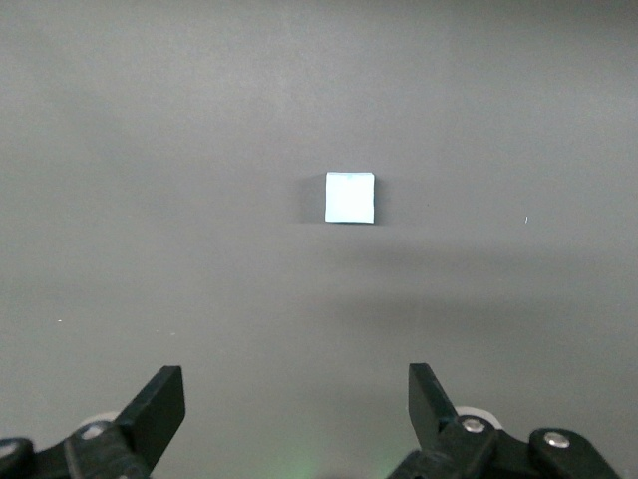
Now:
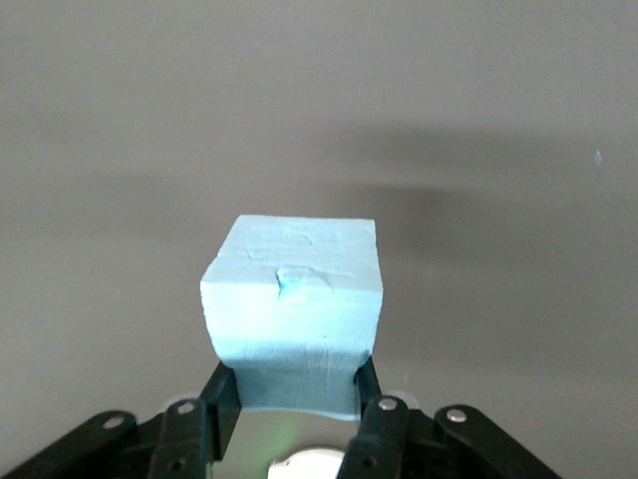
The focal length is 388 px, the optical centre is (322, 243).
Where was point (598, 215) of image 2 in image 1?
[533, 263]
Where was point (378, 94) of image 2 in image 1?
[375, 183]
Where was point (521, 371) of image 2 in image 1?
[500, 397]
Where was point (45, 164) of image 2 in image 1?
[140, 232]
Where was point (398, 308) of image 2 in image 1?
[397, 342]
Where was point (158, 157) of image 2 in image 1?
[222, 226]
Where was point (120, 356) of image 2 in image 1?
hidden
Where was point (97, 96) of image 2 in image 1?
[186, 185]
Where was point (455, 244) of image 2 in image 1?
[435, 288]
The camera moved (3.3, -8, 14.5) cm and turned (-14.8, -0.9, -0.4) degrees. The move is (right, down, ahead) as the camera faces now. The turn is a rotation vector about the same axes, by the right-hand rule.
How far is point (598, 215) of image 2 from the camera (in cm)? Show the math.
Same point in image 1: (533, 263)
Lens distortion: small
Without the rotation = (533, 263) rotated by (14.8, 0.9, 0.4) degrees = (546, 163)
Shift in x = 546 - 598 = -52 px
Pixels from centre = 546 - 322 = 224 px
Depth = (focal length × move right - pixels from centre × move ahead) / shift = (388 × 3.3 - 224 × 14.5) / (-52) = (1280.4 - 3248) / (-52) = -1967.6 / (-52) = 37.8 cm
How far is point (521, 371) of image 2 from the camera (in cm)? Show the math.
Same point in image 1: (500, 397)
Lens distortion: small
Without the rotation = (500, 397) rotated by (14.8, 0.9, 0.4) degrees = (495, 291)
Shift in y = 291 - 371 = -80 px
Pixels from centre = 291 - 243 = 48 px
Depth = (focal length × move down - pixels from centre × move ahead) / shift = (388 × (-8) - 48 × 14.5) / (-80) = (-3104 - 696) / (-80) = -3800 / (-80) = 47.5 cm
